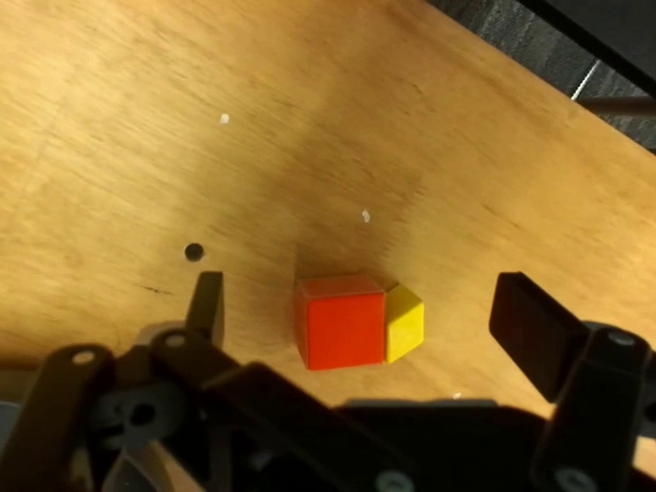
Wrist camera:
(1) Does the yellow block seen at column 403, row 305 measure under 1.8 inches across? Yes or no?
Solution: yes
(2) How must the yellow block seen at column 403, row 305 translate in the camera frame (left/right, up/down, forward/back) to arrive where the red block seen at column 339, row 301 is?
Solution: 1.3 inches left, 0.1 inches up and 0.5 inches back
